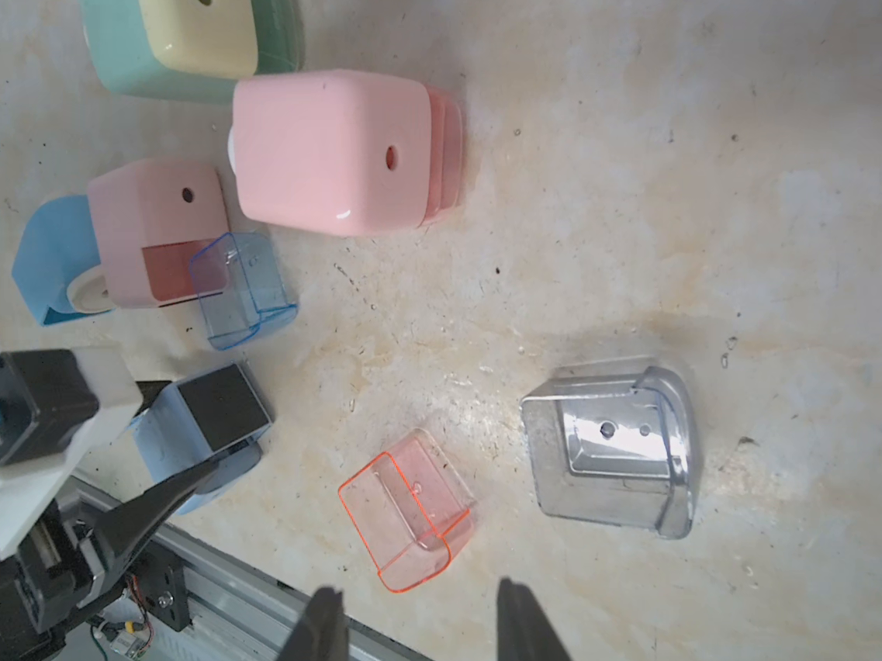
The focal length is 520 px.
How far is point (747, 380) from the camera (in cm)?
19.5
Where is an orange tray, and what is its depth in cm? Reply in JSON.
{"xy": [406, 506], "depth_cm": 30.1}
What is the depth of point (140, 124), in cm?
36.5
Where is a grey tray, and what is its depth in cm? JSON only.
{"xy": [615, 441], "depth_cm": 22.5}
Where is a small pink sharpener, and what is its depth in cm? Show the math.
Pixel: (150, 233)
Endpoints: (96, 241), (228, 222)
Size in the image = sqrt((228 - 96)**2 + (241 - 222)**2) = 133 px
True size ~ 7.7 cm
Depth = focal length * true size / size in the image = 520 * 7.7 / 133 = 30.1 cm
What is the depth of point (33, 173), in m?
0.46
